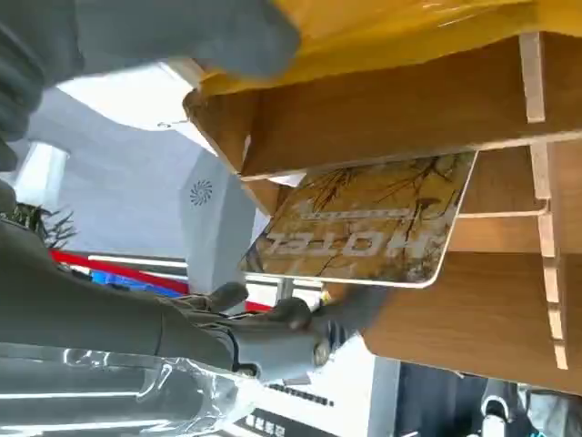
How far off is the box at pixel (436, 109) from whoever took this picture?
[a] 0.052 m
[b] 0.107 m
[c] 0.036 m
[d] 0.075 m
[b] 0.107 m
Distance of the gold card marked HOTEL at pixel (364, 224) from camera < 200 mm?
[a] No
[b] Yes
[b] Yes
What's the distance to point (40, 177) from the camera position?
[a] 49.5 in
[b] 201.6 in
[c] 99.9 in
[c] 99.9 in
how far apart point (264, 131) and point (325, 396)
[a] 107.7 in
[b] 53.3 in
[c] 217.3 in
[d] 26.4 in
[c] 217.3 in
